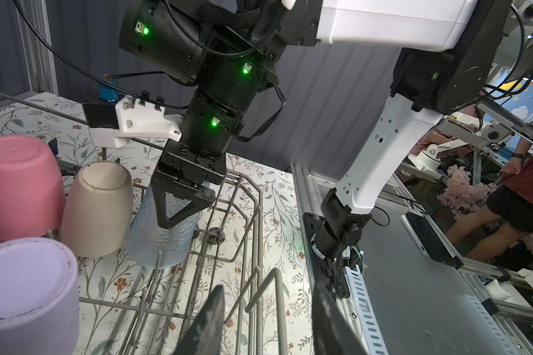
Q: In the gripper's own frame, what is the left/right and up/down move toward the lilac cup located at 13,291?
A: 16.5 cm to the left, then 4.6 cm down.
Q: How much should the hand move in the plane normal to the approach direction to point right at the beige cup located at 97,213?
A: 20.2 cm to the left, then 7.8 cm down.
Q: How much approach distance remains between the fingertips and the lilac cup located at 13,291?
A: Approximately 3.8 cm.
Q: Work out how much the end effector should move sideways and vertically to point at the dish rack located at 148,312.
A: 16.0 cm to the left, then 21.5 cm down.
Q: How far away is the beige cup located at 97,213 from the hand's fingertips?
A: Approximately 26.9 cm.
